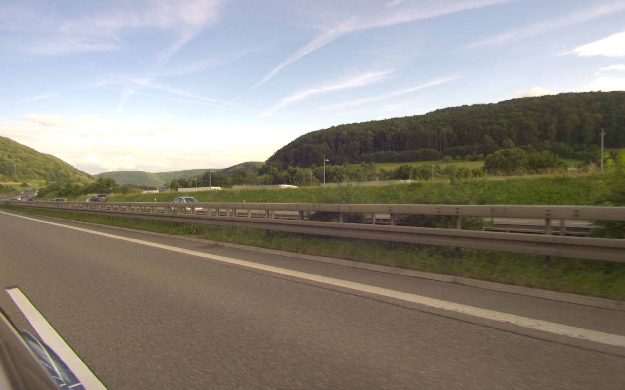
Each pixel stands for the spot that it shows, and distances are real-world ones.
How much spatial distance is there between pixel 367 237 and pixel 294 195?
105ft

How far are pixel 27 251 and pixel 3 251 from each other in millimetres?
792

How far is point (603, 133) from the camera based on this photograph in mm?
27816

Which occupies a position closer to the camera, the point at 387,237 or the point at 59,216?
the point at 387,237

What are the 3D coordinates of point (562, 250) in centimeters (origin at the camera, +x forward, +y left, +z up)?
(476, -360, -78)

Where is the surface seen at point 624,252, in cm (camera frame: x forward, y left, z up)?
(439, -413, -74)

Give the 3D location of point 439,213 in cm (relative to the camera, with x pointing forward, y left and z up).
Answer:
(609, -235, -33)

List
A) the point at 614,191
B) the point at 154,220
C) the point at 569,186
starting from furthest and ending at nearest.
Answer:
the point at 569,186
the point at 154,220
the point at 614,191

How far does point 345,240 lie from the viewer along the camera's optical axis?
7.72 metres

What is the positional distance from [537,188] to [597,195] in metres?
20.5

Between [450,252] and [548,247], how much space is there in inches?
71.6

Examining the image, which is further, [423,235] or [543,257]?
[423,235]

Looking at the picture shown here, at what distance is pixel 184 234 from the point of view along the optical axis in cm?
1235

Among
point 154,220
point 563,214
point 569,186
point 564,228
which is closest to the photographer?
point 563,214

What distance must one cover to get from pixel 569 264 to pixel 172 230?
12151 mm

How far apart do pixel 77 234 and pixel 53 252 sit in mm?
5527

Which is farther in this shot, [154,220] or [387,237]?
[154,220]

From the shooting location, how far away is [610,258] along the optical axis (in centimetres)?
442

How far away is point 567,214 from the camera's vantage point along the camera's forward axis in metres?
4.89

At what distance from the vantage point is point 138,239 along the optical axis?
38.4 ft

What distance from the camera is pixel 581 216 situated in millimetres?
4792

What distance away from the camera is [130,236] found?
505 inches

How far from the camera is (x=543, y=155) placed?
205 ft
